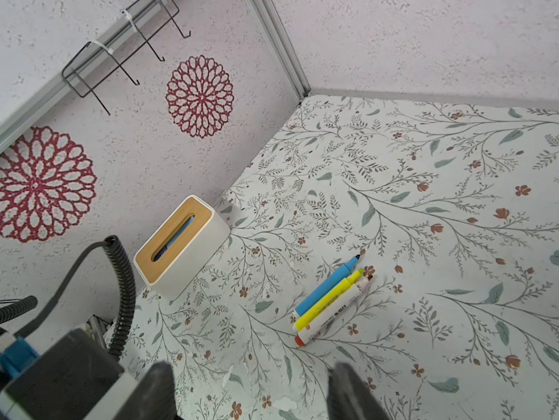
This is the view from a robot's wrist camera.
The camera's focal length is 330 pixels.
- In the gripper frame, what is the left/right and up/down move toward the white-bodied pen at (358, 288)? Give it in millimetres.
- right by 147 mm / down by 219 mm
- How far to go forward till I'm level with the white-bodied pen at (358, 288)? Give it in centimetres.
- approximately 27.9 cm
